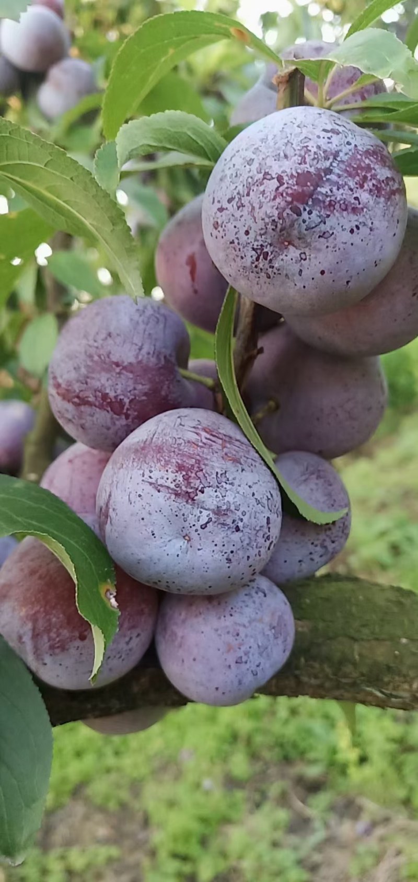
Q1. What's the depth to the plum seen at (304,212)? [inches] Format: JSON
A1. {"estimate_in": 8}

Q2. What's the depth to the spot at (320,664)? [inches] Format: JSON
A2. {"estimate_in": 12}

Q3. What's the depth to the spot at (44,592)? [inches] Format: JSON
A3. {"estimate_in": 10}

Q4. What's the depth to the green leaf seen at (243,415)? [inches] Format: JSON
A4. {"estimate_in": 10}

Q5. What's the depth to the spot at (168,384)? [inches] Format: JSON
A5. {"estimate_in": 11}

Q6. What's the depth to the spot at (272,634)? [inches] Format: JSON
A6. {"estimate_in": 11}

